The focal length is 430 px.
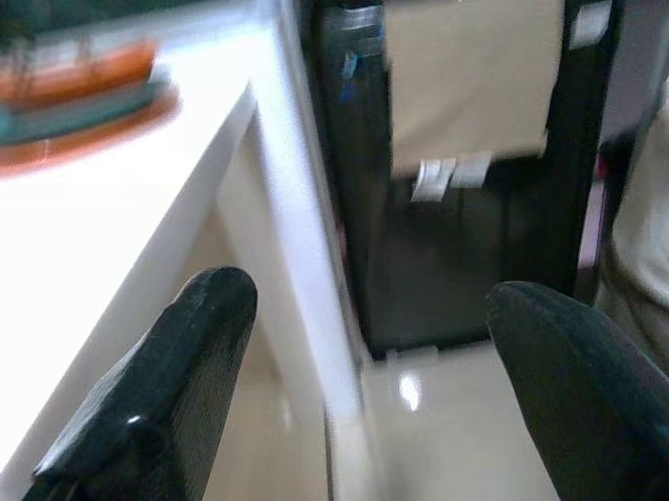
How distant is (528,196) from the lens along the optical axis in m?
0.920

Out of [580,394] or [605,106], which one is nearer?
[580,394]

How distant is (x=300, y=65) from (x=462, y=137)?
13.67 inches

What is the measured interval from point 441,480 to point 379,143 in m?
0.715

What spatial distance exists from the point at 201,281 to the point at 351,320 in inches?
37.65

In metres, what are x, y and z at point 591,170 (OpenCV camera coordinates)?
(0.537, -0.170, 0.898)

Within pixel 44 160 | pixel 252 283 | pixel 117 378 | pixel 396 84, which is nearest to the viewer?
pixel 117 378

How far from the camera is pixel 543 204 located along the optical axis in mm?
934

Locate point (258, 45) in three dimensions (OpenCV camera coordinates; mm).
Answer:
(-120, -312, 643)

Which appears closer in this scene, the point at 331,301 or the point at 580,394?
the point at 580,394

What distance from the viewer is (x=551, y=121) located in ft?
2.753

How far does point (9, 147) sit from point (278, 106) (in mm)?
370

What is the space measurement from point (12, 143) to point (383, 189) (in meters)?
0.627

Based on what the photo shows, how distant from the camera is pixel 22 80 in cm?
42.5

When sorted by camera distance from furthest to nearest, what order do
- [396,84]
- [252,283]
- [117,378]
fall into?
[396,84], [252,283], [117,378]

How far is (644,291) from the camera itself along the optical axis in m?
0.688

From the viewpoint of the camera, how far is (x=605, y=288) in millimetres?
817

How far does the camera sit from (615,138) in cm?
86.0

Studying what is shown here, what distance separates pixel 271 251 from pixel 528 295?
66.3 cm

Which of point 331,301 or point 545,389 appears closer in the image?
point 545,389

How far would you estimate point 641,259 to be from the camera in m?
0.667

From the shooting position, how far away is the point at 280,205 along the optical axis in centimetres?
75.8

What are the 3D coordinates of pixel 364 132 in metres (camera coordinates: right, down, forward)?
(0.051, -0.231, 0.827)
